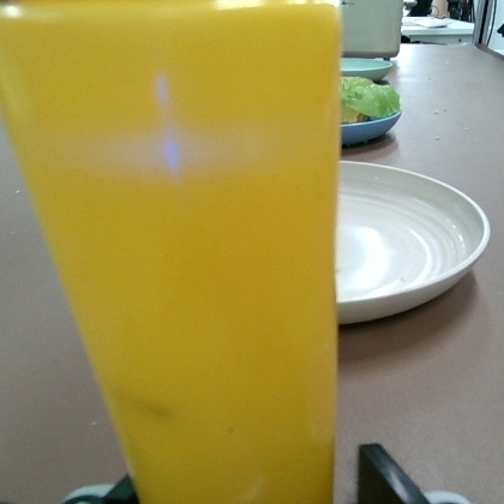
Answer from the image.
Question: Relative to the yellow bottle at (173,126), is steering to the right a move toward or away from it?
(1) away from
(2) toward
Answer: (1)

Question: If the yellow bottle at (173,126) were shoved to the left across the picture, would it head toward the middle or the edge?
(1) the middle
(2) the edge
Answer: (2)

